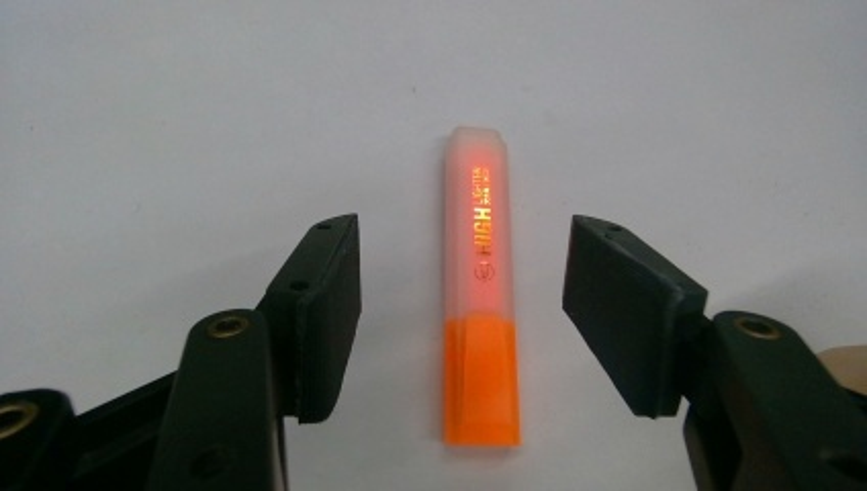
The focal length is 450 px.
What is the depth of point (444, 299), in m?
0.167
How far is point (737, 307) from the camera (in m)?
0.180
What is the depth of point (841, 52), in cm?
25.4
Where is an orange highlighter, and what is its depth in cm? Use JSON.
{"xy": [481, 307], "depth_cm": 15.2}
